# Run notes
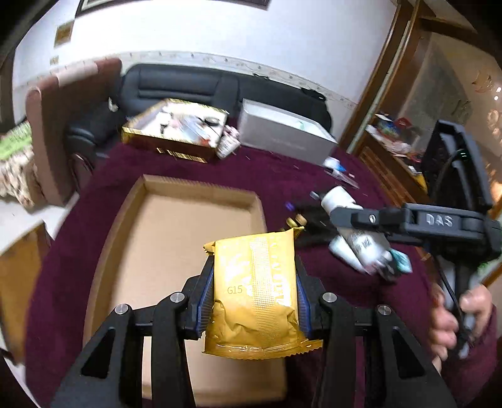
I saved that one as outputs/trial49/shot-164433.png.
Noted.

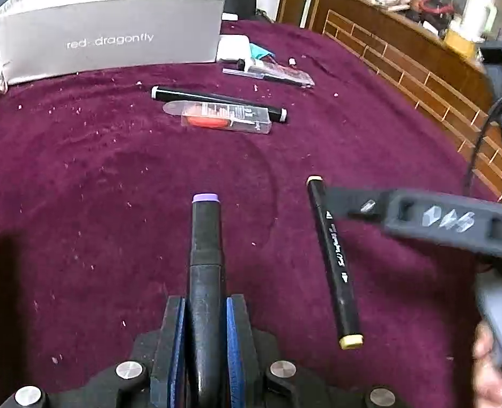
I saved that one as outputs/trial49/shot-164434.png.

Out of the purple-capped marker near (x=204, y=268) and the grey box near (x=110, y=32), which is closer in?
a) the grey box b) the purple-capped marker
b)
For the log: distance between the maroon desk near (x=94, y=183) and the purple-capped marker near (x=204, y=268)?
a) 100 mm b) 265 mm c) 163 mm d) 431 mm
c)
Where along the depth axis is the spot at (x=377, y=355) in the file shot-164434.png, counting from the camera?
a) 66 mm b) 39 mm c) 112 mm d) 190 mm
d)
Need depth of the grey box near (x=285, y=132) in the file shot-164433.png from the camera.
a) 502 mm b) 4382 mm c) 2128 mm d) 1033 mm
a)
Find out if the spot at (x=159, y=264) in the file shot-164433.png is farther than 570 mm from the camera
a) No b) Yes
a)
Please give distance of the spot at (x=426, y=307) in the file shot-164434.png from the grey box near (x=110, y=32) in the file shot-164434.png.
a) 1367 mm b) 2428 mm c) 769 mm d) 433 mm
d)
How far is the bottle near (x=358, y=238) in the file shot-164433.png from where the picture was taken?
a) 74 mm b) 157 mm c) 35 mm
b)
